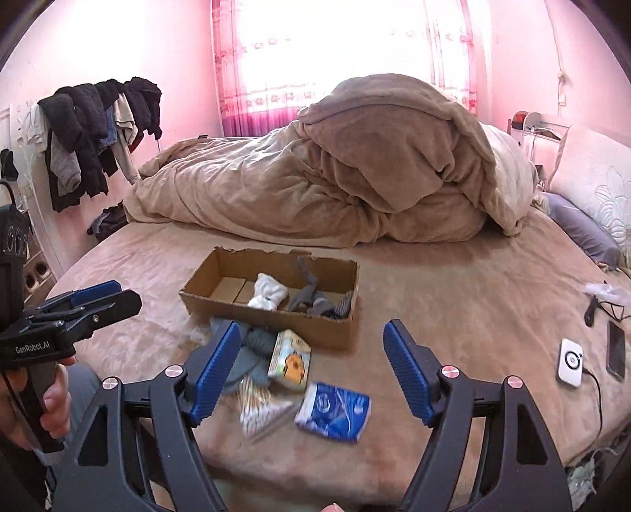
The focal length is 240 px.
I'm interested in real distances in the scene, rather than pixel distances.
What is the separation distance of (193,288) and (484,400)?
38.6 cm

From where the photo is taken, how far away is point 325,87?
2.228 metres

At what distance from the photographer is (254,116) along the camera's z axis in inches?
100.95

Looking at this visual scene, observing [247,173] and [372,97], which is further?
[247,173]

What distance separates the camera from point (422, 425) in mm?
207

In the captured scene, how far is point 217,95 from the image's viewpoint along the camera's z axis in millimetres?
2474

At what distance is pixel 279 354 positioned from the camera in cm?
26.5

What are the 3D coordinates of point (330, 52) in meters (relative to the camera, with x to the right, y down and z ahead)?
(0.210, -2.294, 1.975)

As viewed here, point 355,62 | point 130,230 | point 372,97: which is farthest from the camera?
point 355,62

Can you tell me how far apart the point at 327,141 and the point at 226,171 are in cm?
30.9

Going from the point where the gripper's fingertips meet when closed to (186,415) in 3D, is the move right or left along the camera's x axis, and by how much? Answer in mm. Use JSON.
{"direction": "left", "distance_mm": 43}

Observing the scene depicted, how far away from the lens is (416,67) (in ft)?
6.082

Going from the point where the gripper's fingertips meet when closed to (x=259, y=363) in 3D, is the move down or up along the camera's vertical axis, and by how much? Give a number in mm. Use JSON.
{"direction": "down", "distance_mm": 90}

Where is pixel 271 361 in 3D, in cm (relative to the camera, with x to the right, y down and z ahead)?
(-4.6, 12.0, 26.3)

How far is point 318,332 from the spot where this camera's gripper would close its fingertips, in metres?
0.174

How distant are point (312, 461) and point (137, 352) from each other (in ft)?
1.028

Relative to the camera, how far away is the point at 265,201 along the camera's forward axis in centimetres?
52.5

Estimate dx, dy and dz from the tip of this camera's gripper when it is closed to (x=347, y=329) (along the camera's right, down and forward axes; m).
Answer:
(0.042, 0.049, 0.153)

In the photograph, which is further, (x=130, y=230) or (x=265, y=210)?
(x=130, y=230)

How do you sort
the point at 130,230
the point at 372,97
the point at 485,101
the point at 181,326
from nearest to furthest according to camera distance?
the point at 372,97 → the point at 181,326 → the point at 130,230 → the point at 485,101

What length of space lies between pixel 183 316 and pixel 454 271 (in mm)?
522

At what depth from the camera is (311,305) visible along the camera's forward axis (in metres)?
0.344

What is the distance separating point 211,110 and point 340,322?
3.220 metres

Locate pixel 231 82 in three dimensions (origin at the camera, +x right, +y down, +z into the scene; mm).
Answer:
(-1006, -2206, 2350)

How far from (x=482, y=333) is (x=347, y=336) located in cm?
22.6

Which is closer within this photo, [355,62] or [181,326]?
[181,326]

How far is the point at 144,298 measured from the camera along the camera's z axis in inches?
15.86
